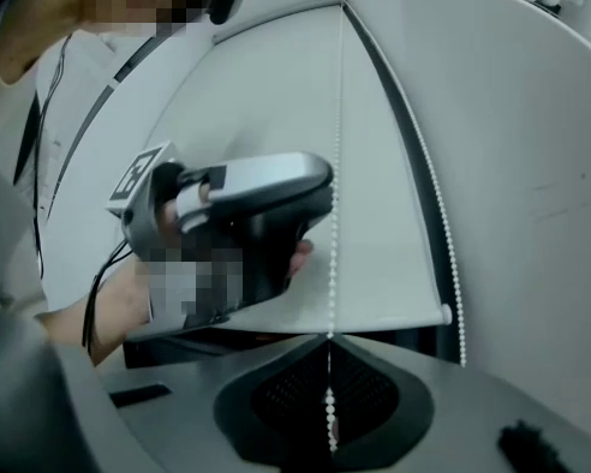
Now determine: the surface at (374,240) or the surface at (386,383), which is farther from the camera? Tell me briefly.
The surface at (374,240) is further.
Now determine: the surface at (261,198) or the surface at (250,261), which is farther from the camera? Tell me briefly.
The surface at (250,261) is further.
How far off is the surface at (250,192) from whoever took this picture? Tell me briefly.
Depth: 0.115m.
